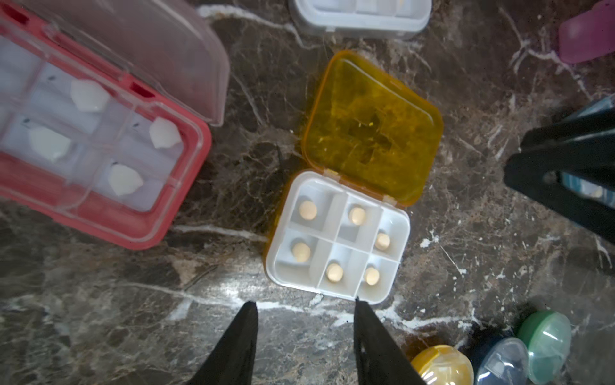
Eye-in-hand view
Under 11 cm from my fingertips to the square white plastic pillbox at (x=340, y=242)? Write 1 for yes and 0 for no. 1
